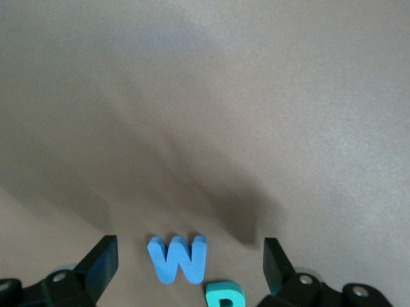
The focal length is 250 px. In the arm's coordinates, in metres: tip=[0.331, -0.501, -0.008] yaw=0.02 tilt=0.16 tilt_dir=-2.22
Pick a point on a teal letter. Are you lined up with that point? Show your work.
Teal letter: pixel (225, 296)
Going straight down, the gripper lands at: (191, 249)
Gap right in the picture ≈ 0.022 m
Gap up in the picture ≈ -0.027 m
Picture right, in the arm's axes = (cos(yaw), sin(yaw)) = (cos(0.02), sin(0.02)) = (1.000, 0.020)
Picture up, in the arm's axes = (-sin(yaw), cos(yaw)) = (-0.020, 1.000)
Move = gap right × picture right + gap up × picture up = 0.022 × (1.000, 0.020) + (-0.027) × (-0.020, 1.000) = (0.023, -0.027) m
New position = tip + move = (0.331, -0.501) + (0.023, -0.027) = (0.354, -0.528) m
Length of the move = √(0.023² + (-0.027)²) = 0.035 m
Lined up (within 0.02 m)? 0.035 ≥ 0.02, so no
